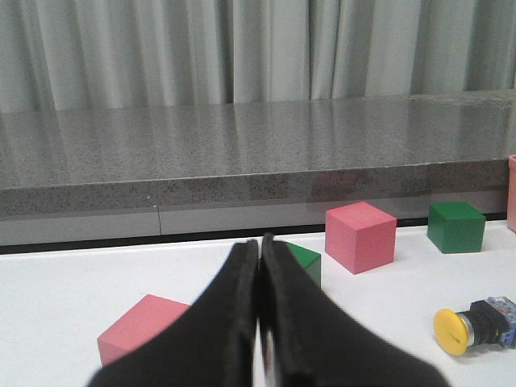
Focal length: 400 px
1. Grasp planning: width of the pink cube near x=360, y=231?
roughly 3.2 in
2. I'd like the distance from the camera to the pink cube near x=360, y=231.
Roughly 18.1 in.
